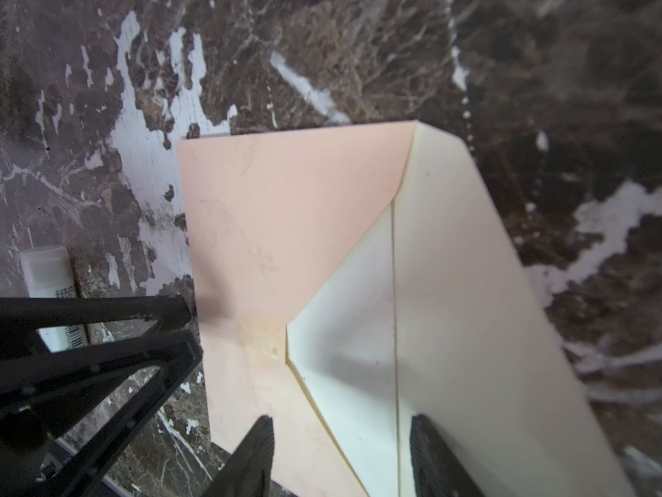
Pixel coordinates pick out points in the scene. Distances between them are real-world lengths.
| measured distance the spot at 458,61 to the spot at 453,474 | 9.7 cm |
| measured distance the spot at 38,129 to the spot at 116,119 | 11.2 cm |
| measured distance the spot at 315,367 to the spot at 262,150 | 8.6 cm |
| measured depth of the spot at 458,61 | 7.4 cm |
